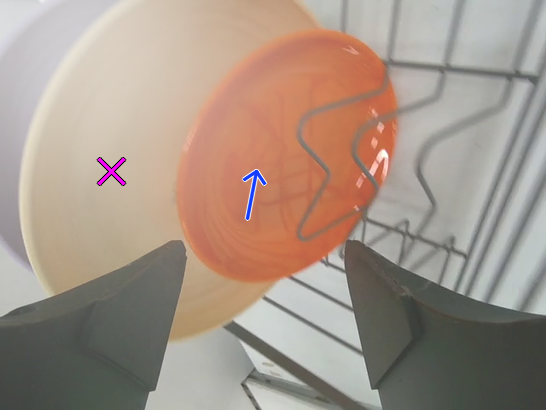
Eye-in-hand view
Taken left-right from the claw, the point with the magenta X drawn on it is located seven centimetres left.
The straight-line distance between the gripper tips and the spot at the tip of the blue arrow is five centimetres.
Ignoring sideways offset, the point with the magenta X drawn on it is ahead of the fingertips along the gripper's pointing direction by two centimetres.
